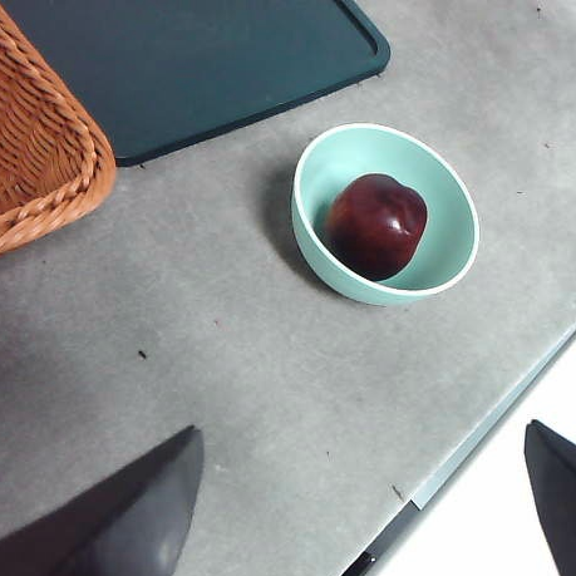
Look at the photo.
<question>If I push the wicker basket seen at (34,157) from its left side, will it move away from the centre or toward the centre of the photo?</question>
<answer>toward the centre</answer>
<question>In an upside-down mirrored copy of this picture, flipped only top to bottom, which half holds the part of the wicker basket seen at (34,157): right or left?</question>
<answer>left</answer>
